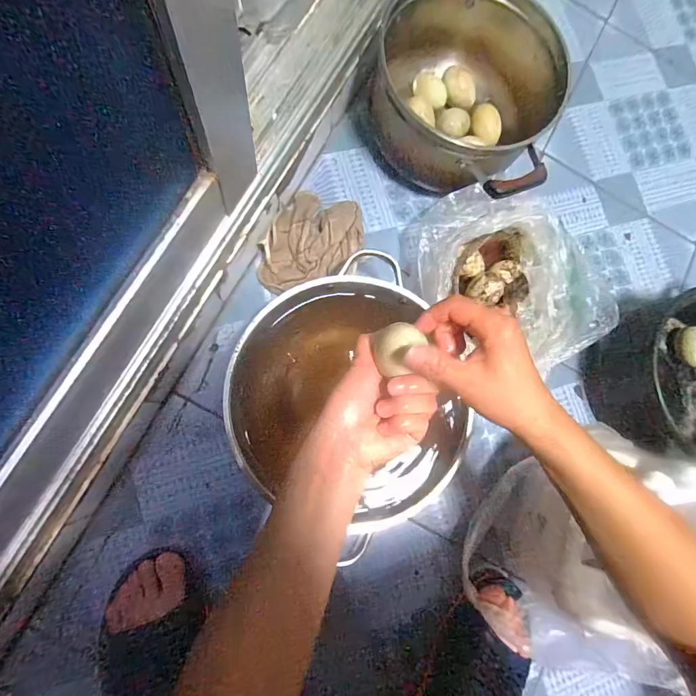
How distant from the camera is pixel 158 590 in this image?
473mm

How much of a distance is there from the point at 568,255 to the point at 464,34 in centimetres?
34.6

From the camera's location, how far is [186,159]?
36.2 cm

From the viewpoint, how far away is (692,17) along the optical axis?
74.6 centimetres

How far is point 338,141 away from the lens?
2.022 feet

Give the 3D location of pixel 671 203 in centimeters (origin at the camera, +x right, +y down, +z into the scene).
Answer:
(54.1, -24.2, 68.2)

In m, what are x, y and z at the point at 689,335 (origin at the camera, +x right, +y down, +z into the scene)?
(0.510, -0.019, 0.610)

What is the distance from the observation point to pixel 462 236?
0.510 m

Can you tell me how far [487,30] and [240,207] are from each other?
0.431 m

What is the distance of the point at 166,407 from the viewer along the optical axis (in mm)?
532

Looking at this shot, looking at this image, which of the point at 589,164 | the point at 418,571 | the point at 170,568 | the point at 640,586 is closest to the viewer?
the point at 640,586

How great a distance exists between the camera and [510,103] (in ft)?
1.985

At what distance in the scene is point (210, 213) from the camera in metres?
0.445

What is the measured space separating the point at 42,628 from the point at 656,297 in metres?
0.943

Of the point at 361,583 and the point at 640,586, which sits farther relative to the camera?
the point at 361,583

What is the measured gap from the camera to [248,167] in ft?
1.502

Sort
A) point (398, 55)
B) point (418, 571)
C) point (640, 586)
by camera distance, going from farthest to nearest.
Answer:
point (398, 55) > point (418, 571) > point (640, 586)

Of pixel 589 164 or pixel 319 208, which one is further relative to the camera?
pixel 589 164

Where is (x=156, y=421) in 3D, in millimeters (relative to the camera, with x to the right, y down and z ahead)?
(-248, 95, 527)

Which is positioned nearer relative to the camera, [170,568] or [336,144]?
[170,568]

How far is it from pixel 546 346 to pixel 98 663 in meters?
0.628

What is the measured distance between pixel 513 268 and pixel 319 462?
417 mm

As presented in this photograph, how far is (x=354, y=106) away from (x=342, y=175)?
109mm
